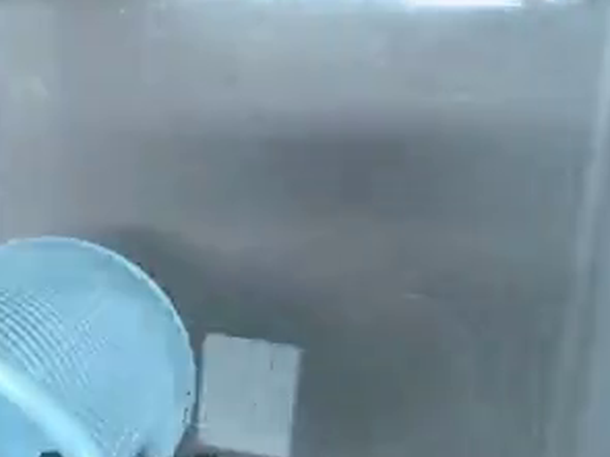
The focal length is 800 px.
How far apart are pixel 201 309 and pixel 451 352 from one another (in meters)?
0.089

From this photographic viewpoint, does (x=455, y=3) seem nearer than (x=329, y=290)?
Yes

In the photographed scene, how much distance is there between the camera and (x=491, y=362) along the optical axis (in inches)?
11.31

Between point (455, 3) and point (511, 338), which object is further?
point (511, 338)

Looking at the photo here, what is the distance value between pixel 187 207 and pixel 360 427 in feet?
0.333

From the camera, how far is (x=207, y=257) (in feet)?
0.940

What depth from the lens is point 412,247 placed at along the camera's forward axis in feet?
0.922

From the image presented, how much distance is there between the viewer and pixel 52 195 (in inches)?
11.25

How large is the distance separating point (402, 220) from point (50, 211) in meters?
0.126

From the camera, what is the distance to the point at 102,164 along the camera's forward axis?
283 millimetres

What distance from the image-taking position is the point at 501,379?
28.8 centimetres

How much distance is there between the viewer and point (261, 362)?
29.3 centimetres

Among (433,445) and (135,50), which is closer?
(135,50)

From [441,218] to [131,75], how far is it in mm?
117

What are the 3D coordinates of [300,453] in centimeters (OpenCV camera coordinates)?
(-0.2, 8.4, 29.9)

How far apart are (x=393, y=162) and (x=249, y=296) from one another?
0.226 feet

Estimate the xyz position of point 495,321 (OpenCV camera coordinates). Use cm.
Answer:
(6.3, 3.2, 28.4)

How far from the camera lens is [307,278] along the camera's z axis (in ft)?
0.937

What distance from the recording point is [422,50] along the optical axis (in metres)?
0.268

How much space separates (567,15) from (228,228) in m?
0.128

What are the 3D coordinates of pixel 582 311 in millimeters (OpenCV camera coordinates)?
(91, 28, 282)
